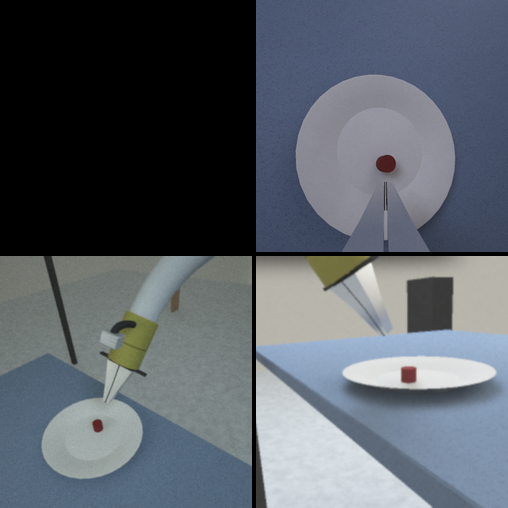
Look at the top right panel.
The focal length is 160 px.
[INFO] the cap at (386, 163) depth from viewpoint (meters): 0.227
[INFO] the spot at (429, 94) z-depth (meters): 0.306
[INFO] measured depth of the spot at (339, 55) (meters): 0.277
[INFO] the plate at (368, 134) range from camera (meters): 0.253
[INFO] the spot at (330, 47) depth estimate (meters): 0.276
